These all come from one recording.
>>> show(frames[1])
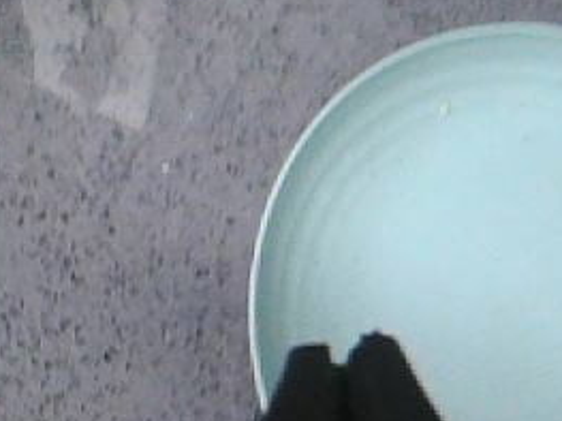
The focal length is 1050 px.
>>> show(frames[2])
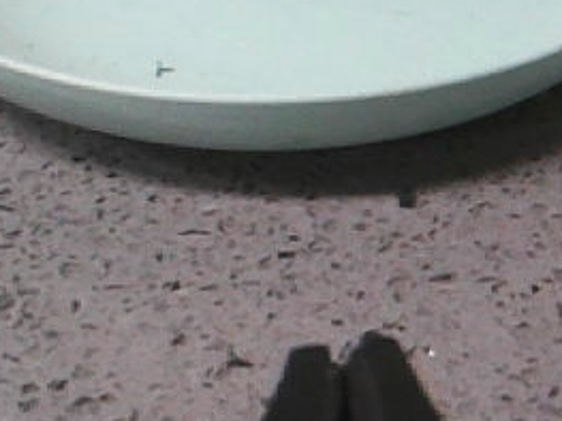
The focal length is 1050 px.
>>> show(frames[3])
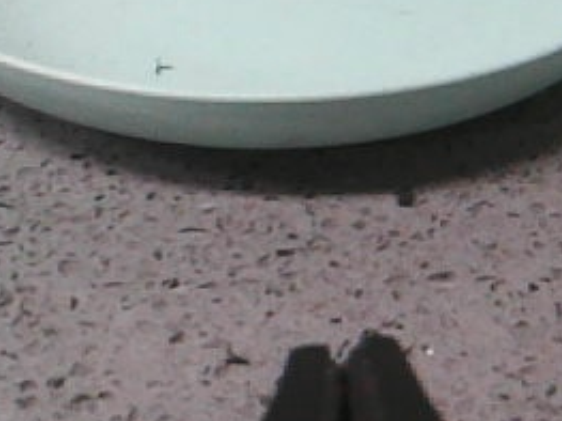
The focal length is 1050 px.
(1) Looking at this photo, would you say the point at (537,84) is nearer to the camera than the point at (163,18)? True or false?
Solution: true
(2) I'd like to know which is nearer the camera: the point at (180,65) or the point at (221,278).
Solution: the point at (221,278)
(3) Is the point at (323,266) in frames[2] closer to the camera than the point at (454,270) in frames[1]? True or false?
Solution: true
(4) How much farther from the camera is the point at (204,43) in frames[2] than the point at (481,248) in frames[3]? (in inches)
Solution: 1.9 inches
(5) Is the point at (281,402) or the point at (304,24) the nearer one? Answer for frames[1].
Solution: the point at (281,402)
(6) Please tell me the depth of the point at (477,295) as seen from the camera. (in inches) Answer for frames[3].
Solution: ~7.2 inches
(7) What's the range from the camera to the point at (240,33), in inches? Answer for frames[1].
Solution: ~14.1 inches
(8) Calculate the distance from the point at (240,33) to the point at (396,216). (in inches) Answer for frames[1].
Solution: ~3.3 inches
